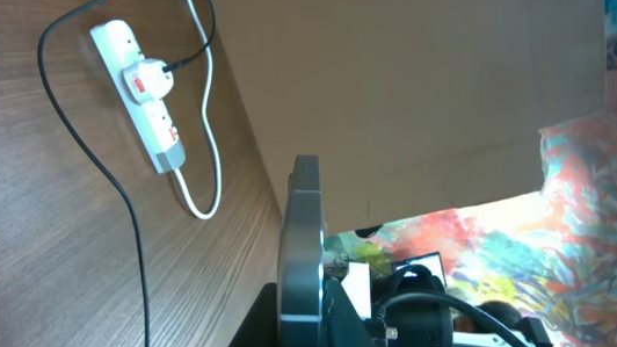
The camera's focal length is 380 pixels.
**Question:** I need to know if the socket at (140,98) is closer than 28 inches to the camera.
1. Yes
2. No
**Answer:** 1. Yes

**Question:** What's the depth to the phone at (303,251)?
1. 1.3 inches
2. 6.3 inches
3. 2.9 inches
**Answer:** 3. 2.9 inches

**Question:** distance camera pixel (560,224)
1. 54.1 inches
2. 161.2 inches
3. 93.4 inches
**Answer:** 3. 93.4 inches

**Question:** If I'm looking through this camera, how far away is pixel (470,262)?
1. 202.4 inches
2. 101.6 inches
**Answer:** 2. 101.6 inches

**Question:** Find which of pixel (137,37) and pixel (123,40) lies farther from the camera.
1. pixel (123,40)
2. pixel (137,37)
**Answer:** 2. pixel (137,37)

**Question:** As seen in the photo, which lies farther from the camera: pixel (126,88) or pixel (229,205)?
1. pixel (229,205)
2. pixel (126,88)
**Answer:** 1. pixel (229,205)

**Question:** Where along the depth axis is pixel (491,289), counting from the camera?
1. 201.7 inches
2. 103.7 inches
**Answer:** 2. 103.7 inches

